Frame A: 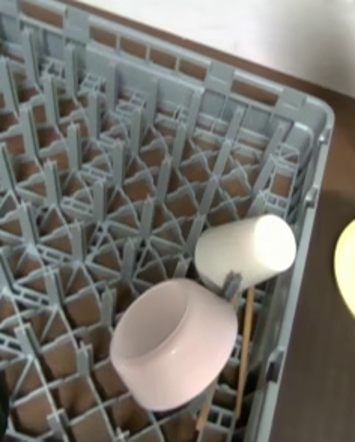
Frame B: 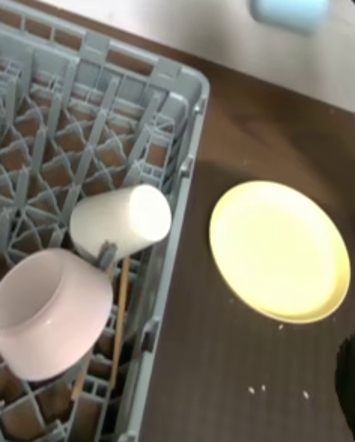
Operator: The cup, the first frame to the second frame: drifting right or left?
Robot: left
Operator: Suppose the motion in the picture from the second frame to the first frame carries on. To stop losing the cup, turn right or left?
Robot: right
